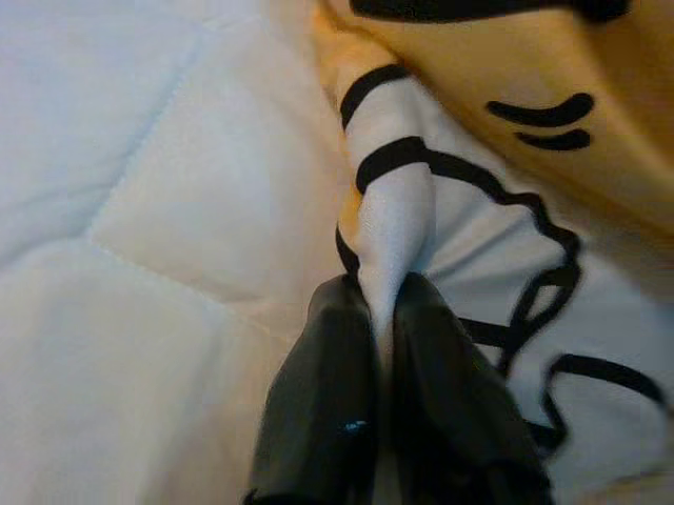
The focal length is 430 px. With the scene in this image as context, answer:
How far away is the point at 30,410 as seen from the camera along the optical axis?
8.3 cm

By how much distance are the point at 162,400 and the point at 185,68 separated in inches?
3.54

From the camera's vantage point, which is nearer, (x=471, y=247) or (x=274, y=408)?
(x=274, y=408)

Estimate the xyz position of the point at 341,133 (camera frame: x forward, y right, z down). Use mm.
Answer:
(118, 1, -33)

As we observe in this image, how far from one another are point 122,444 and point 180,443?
0.036 ft

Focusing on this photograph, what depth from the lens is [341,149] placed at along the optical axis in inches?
4.55

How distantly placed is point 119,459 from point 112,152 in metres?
0.071

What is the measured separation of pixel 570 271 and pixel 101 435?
0.113m

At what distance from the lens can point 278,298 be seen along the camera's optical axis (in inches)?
3.97

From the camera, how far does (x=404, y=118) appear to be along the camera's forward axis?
0.098 metres

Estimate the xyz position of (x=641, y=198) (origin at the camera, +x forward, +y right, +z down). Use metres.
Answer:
(0.090, 0.064, -0.012)

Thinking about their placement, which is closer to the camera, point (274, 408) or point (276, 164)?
point (274, 408)

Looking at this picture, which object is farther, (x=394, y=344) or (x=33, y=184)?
(x=33, y=184)

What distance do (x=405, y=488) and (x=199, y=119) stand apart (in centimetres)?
9.8

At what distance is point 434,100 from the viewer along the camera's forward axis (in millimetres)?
106

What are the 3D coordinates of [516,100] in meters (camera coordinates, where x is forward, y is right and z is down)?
(0.091, 0.038, -0.033)

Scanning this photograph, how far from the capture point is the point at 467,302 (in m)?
0.104

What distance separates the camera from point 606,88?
0.079m

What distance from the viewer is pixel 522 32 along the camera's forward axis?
7.9cm

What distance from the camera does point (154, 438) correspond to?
0.085 m

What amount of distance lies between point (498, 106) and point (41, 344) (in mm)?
110
